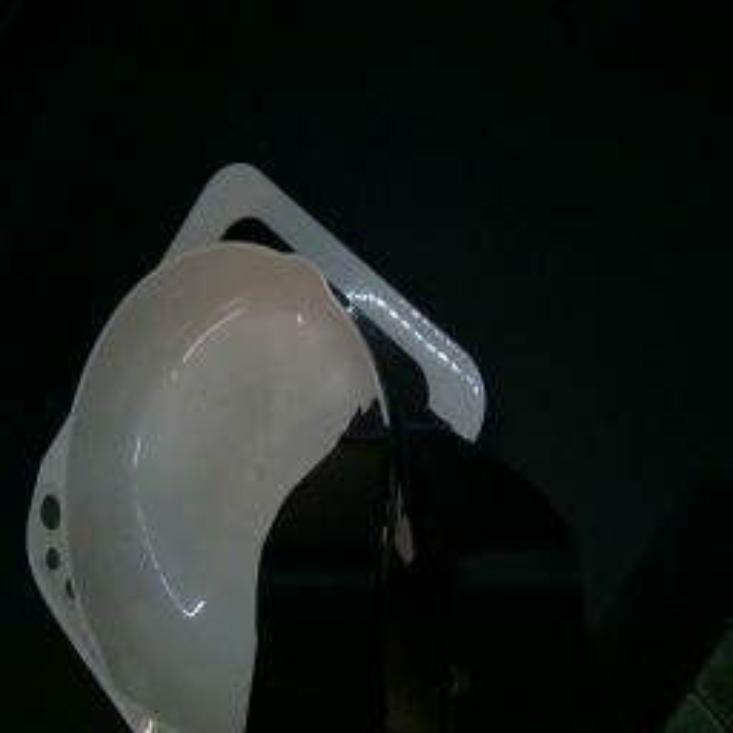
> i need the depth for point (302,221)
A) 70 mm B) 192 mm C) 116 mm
B
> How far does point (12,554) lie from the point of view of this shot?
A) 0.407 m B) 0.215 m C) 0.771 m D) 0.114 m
B
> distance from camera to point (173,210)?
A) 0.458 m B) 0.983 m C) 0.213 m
C
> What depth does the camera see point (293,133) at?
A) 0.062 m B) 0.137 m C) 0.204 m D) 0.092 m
C
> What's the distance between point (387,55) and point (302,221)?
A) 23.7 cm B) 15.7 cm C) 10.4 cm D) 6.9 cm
D
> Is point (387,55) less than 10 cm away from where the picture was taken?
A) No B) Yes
A
